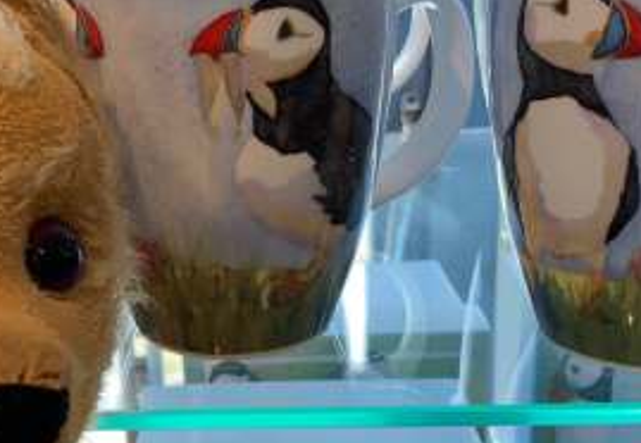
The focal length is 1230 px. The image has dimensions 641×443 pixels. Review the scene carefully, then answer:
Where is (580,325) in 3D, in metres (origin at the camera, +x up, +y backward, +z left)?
(-0.03, -0.38, -0.08)

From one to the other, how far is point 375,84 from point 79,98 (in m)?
0.11

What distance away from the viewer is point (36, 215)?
0.89 feet

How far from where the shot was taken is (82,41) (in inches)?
13.6

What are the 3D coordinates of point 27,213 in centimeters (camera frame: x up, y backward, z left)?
(0, -27, 6)

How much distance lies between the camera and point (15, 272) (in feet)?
0.87

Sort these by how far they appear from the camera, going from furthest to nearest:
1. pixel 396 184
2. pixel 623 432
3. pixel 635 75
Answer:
pixel 623 432, pixel 396 184, pixel 635 75

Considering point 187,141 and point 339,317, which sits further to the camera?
point 339,317

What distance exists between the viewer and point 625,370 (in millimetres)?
386

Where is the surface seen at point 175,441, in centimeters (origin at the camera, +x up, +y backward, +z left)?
(-8, -47, 6)

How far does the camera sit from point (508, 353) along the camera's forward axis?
41 cm

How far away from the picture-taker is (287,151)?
1.18ft

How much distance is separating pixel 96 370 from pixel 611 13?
163 mm

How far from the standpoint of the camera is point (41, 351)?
0.25 metres

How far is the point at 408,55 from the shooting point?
1.44 ft

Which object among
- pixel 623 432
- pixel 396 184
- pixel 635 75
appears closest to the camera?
pixel 635 75

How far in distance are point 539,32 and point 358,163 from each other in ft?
0.22

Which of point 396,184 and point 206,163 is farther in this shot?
point 396,184

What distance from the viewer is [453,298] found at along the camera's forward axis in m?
0.47

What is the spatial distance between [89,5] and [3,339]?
0.13m

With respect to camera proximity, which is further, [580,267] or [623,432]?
[623,432]

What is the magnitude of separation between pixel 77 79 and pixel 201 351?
123 mm

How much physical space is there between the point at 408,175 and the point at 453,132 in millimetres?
21
